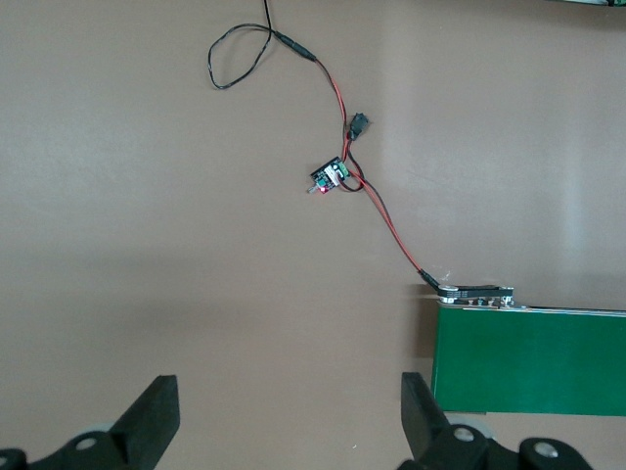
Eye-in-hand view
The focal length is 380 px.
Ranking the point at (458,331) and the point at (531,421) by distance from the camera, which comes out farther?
the point at (531,421)
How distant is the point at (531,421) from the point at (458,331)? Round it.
about 0.25 metres
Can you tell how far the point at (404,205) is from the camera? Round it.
about 0.58 metres
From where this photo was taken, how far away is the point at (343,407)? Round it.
about 0.60 metres
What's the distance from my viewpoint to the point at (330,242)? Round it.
about 0.58 metres
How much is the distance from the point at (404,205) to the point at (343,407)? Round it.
about 0.33 metres
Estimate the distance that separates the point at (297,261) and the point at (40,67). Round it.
about 0.46 metres
